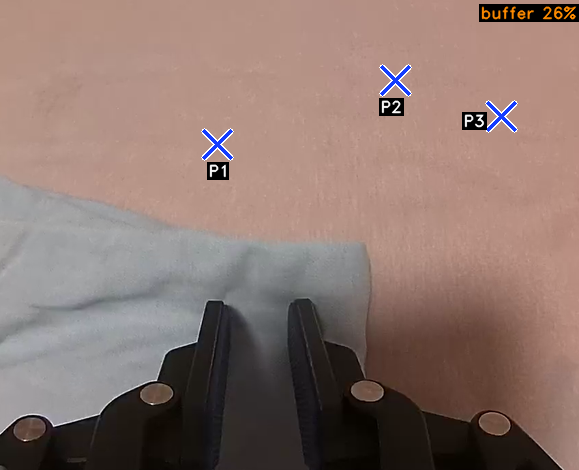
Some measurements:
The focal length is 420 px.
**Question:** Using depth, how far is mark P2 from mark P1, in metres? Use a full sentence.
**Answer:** The distance from mark P2 to mark P1 is 0.080 meters.

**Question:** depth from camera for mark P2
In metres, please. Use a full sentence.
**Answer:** The distance between the lens and mark P2 is 0.167 meters.

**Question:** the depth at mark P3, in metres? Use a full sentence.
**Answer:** The camera is separated from mark P3 by 0.152 meters.

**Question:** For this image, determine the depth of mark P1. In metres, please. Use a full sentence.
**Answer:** Mark P1 is at a depth of 0.161 meters.

